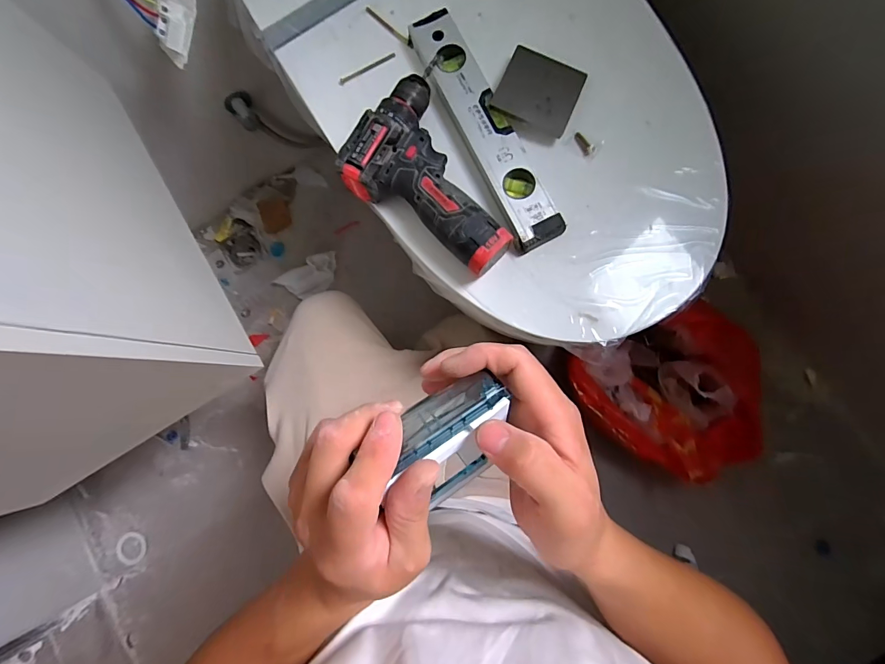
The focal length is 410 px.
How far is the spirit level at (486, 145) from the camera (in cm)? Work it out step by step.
Edges: (427, 16), (544, 243)
Physical span ≈ 28.2 cm
Apparent span = sqrt((544 - 427)^2 + (243 - 16)^2) = 255 px
Depth = focal length * physical span / apparent span = 410 * 28.2 / 255 = 45.3 cm
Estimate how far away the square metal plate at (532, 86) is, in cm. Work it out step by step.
Edges: (502, 75), (574, 108)
Physical span ≈ 8.6 cm
Apparent span = sqrt((574 - 502)^2 + (108 - 75)^2) = 79 px
Depth = focal length * physical span / apparent span = 410 * 8.6 / 79 = 44.6 cm
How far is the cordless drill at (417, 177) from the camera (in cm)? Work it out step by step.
Edges: (400, 79), (478, 277)
Physical span ≈ 22.4 cm
Apparent span = sqrt((478 - 400)^2 + (277 - 79)^2) = 213 px
Depth = focal length * physical span / apparent span = 410 * 22.4 / 213 = 43.1 cm
